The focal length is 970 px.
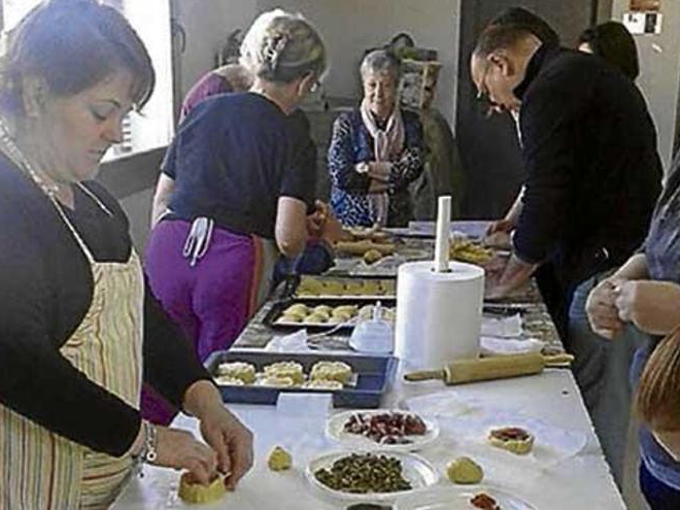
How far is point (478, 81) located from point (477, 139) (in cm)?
259

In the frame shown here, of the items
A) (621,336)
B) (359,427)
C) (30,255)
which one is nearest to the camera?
(30,255)

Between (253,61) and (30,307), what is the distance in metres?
1.44

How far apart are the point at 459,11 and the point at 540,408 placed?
12.0 ft

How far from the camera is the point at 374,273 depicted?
2602 millimetres

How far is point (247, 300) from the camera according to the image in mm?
2521

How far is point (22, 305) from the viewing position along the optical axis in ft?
3.87

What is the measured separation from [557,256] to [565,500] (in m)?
1.33

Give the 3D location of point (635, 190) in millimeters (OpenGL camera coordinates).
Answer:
(754, 166, -2503)

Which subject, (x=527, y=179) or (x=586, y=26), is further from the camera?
(x=586, y=26)

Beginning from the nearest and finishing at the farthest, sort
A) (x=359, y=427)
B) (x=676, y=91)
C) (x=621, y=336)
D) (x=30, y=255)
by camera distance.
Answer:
(x=30, y=255), (x=359, y=427), (x=621, y=336), (x=676, y=91)

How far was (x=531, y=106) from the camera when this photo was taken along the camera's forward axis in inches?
95.1

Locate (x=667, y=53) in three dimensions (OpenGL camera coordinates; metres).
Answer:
(1.60, 0.99, -4.80)

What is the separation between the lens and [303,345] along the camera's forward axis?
1.98 metres

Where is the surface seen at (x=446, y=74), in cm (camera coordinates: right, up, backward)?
(55, 93, -504)

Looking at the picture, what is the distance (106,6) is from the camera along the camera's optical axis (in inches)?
53.7

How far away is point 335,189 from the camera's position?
377 cm

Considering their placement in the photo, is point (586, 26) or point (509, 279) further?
point (586, 26)

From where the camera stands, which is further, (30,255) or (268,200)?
(268,200)

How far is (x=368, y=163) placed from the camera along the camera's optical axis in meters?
3.77

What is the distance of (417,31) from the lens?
504 centimetres

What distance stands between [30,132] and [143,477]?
51 cm

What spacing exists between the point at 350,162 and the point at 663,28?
1.97m
